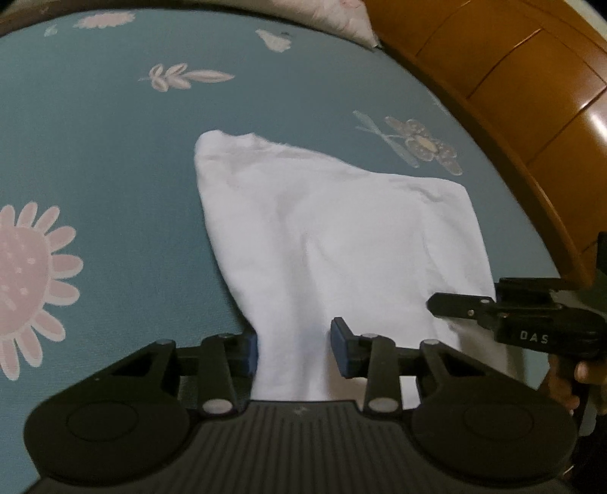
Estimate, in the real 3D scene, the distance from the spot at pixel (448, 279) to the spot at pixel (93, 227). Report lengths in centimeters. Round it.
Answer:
27 cm
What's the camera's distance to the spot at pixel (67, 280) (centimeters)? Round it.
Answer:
12 cm
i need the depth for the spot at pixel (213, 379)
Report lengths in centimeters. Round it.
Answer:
7 cm
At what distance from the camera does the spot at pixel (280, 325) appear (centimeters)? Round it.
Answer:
14 cm
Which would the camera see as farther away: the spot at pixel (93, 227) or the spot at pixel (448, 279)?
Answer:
The spot at pixel (448, 279)
